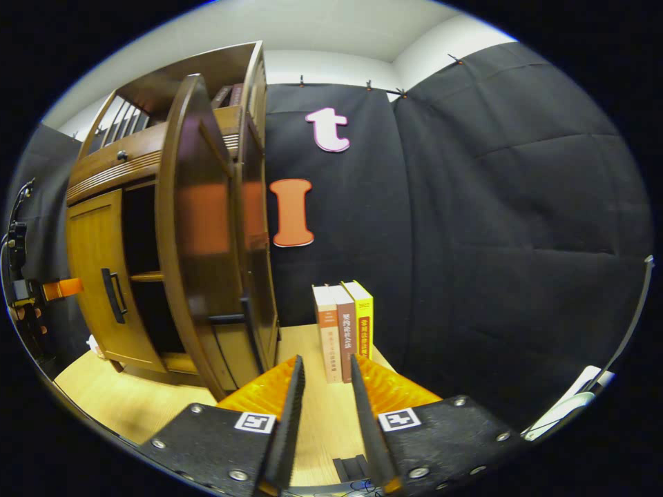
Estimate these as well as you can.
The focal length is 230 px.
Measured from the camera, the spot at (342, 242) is 101.6 centimetres away.
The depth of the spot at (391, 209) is 104.7 centimetres.
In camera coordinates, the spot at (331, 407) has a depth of 41.3 centimetres.
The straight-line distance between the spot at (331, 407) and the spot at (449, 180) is 102.5 centimetres.
